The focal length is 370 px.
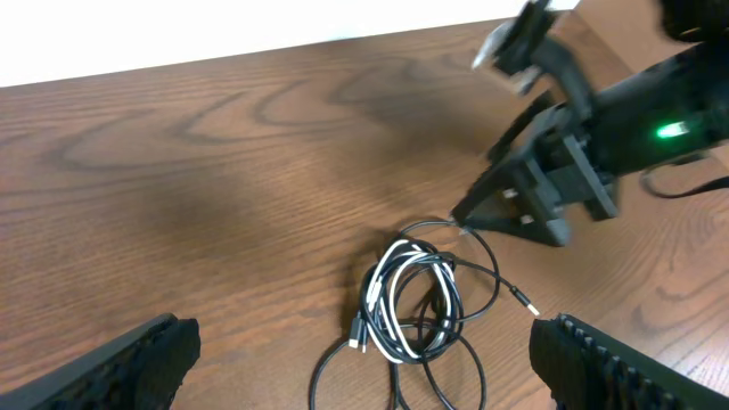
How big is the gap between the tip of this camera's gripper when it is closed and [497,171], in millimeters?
166

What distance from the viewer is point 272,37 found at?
1.618 ft

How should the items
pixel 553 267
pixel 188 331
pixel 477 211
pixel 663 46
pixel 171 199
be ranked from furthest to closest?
pixel 663 46 → pixel 553 267 → pixel 171 199 → pixel 477 211 → pixel 188 331

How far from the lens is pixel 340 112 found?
1.614 ft

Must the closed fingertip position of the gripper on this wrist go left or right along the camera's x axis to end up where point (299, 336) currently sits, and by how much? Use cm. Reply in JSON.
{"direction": "left", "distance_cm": 6.3}

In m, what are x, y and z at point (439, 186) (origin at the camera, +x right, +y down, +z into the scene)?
(0.093, -0.025, 0.481)

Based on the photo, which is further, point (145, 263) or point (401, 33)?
point (401, 33)

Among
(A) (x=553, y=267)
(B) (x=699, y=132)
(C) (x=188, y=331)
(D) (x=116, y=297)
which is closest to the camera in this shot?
(C) (x=188, y=331)

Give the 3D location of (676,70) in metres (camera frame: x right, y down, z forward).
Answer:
(0.165, -0.072, 0.196)

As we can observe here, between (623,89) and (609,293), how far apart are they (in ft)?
1.182

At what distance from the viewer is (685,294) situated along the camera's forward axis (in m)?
0.517

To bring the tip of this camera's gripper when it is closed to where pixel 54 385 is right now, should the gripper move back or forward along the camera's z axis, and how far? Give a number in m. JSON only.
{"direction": "back", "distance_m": 0.036}

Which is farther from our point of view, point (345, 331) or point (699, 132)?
point (345, 331)

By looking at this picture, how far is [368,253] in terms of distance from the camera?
406mm

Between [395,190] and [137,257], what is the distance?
11.10 inches

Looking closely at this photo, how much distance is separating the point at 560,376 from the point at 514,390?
1.160 feet

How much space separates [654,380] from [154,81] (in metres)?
0.505

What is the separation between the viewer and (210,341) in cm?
32.2

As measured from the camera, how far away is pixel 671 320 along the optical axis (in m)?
0.486

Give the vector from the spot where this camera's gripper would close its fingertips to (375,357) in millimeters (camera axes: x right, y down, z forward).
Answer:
(9, 112, 261)

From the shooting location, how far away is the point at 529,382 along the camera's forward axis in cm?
38.9

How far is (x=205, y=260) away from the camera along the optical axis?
13.91 inches

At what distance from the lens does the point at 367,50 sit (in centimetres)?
56.7

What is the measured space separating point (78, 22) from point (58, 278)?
24.8 centimetres

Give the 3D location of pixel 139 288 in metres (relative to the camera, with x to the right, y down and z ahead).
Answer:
(-0.202, 0.074, 0.325)

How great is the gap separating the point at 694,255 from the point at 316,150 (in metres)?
0.593

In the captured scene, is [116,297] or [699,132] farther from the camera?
[116,297]
